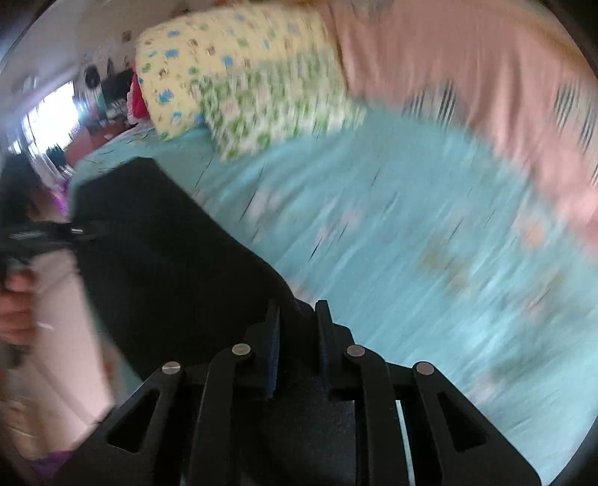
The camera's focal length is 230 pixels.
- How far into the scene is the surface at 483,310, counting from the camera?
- 7.1 inches
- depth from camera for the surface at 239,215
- 11.8 inches
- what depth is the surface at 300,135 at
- 18.1 inches
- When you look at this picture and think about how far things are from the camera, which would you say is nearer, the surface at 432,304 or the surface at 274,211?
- The surface at 432,304
